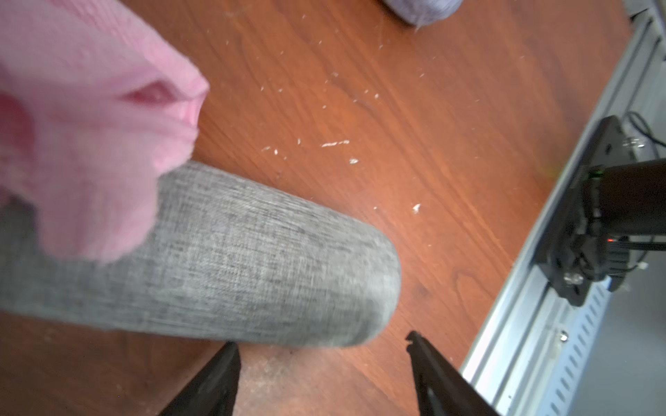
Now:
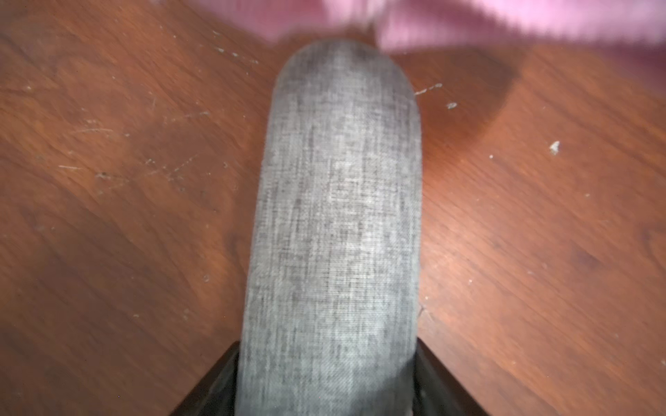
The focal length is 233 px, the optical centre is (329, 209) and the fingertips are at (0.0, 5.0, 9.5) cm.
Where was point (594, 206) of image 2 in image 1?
[432, 254]
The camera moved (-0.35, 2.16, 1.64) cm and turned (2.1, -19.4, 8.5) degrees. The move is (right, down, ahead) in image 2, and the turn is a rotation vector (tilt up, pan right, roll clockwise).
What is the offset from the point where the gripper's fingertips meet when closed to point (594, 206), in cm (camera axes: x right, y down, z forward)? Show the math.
In image 1: (432, 254)
Lens distortion: small, but non-square pixels can throw off triangulation
Estimated depth ≈ 11.6 cm
Right of the camera = (x - centre x) * depth / focal length = (594 - 329) * 11.6 / 233 = 13.2 cm
Down from the camera = (y - centre y) * depth / focal length = (206 - 209) * 11.6 / 233 = -0.1 cm
From the fingertips = (right, down, depth) - fingertips = (13.2, -0.1, 11.6) - (0.0, 5.0, 9.5) = (13.2, -5.1, 2.1) cm
Would the fingertips close on that exact spot? no
